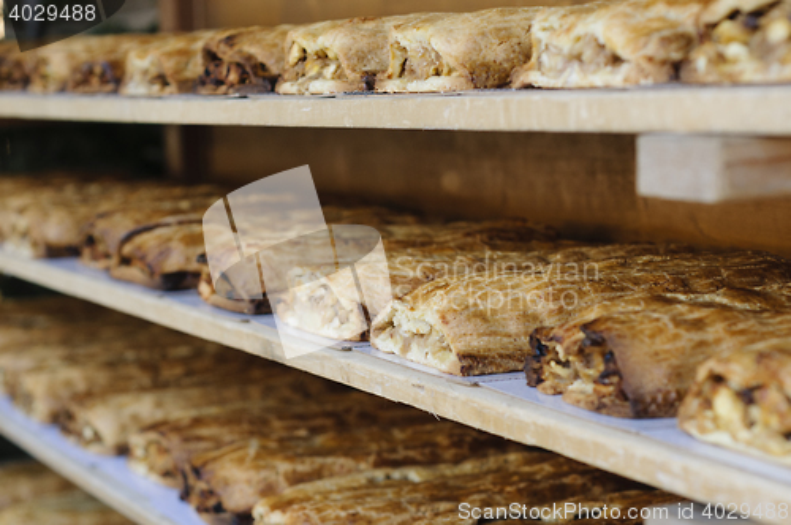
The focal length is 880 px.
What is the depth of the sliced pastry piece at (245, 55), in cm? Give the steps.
Edges: (197, 91), (292, 27)
Physical size ≈ 29.0 cm
Size in the image = √((292 − 197)² + (91 − 27)²) = 115 px
Distance from the camera = focal length × physical size / size in the image = 880 × 29.0 / 115 = 221.9 cm
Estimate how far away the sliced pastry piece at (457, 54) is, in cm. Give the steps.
Edges: (375, 89), (539, 8)
Physical size ≈ 33.9 cm
Size in the image = √((539 − 375)² + (89 − 8)²) = 183 px
Distance from the camera = focal length × physical size / size in the image = 880 × 33.9 / 183 = 163.0 cm
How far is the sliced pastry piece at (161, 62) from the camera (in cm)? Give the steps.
Edges: (120, 92), (214, 31)
Physical size ≈ 32.7 cm
Size in the image = √((214 − 120)² + (92 − 31)²) = 112 px
Distance from the camera = focal length × physical size / size in the image = 880 × 32.7 / 112 = 256.9 cm
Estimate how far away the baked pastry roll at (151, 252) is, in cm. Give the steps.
Edges: (111, 265), (206, 265)
Physical size ≈ 26.0 cm
Size in the image = 206 − 111 = 95 px
Distance from the camera = focal length × physical size / size in the image = 880 × 26.0 / 95 = 240.8 cm
